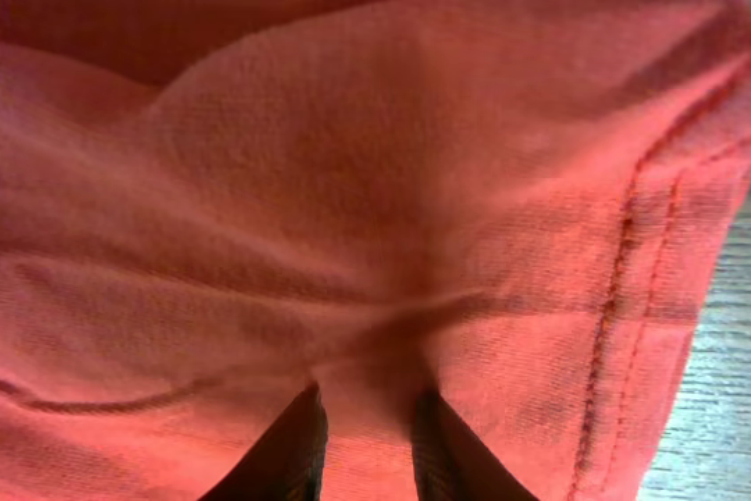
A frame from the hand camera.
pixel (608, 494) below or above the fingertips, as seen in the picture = below
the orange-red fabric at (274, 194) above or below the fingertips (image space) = above
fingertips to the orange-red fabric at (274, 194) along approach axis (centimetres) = 1.1
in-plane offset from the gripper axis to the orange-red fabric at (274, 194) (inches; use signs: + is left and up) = [0.7, 1.8]
